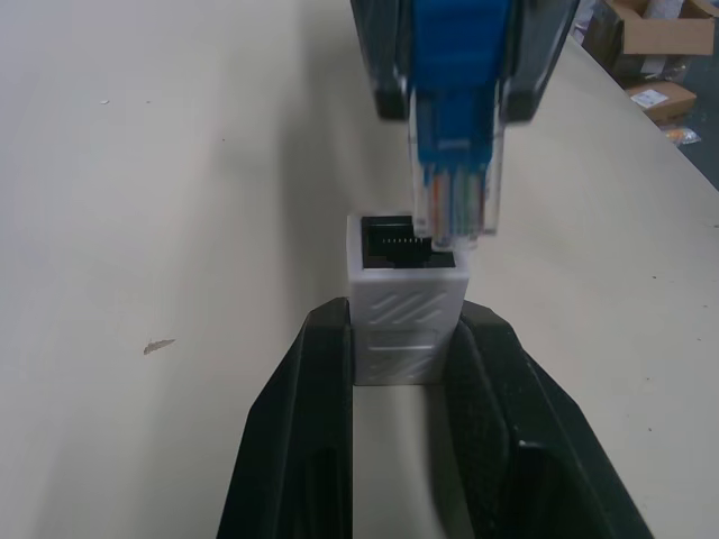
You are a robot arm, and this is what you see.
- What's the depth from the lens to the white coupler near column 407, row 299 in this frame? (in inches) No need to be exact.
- That's 3 in.
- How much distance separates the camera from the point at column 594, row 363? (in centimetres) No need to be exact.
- It's 10 cm away.
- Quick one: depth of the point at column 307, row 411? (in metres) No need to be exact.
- About 0.06 m from the camera.
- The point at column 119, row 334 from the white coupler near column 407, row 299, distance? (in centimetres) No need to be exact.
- Around 7 cm.
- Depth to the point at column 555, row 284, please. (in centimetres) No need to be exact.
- Roughly 11 cm from the viewpoint.
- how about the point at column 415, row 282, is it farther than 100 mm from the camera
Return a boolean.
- False
